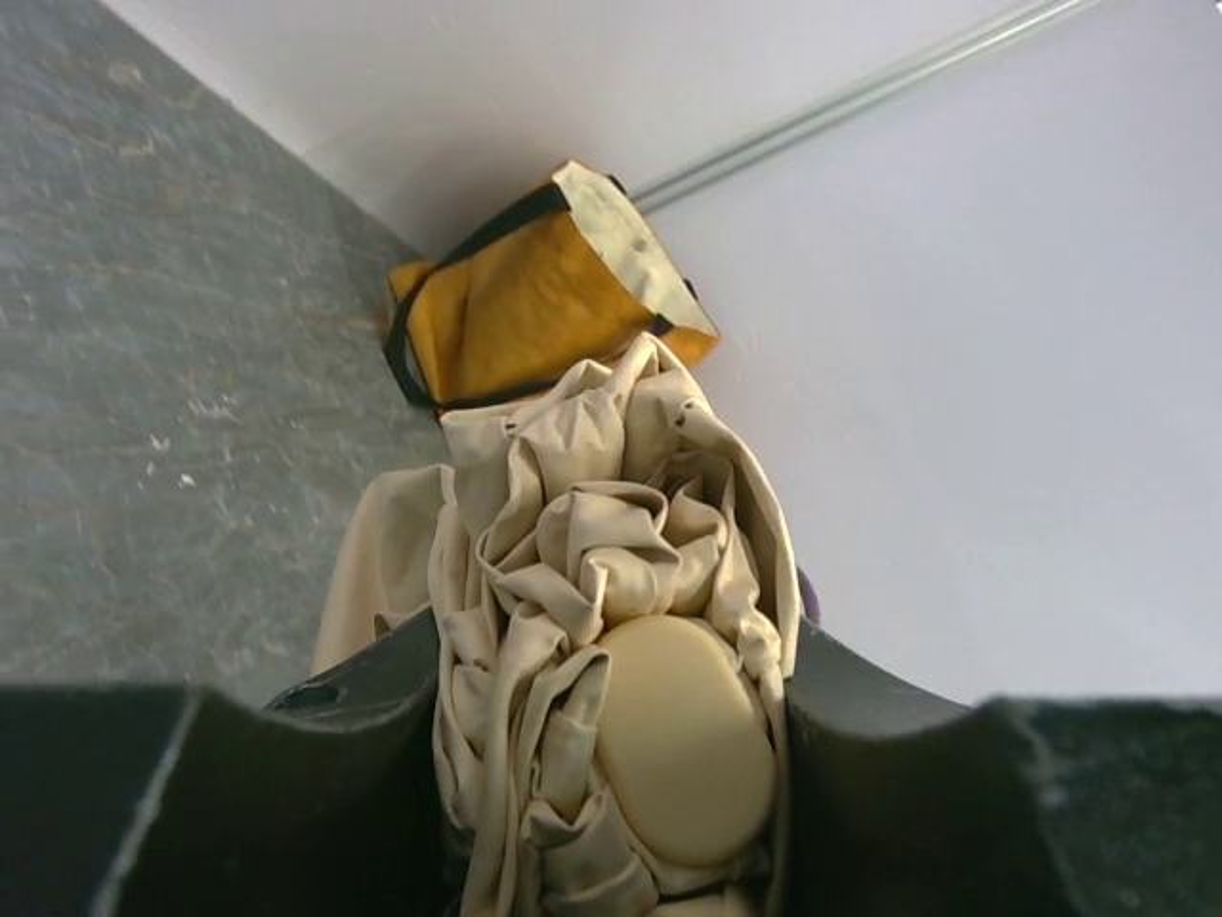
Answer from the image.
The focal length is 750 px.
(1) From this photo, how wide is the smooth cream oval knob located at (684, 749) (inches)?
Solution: 0.6 inches
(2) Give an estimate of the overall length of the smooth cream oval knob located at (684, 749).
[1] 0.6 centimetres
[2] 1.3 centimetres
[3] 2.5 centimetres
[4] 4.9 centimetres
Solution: 3
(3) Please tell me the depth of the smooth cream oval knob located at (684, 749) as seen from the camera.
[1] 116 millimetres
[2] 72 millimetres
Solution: 2
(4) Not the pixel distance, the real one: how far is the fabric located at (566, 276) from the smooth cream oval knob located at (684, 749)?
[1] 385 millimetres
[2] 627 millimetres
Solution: 2
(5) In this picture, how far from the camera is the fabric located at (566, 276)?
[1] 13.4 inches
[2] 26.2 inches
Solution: 2
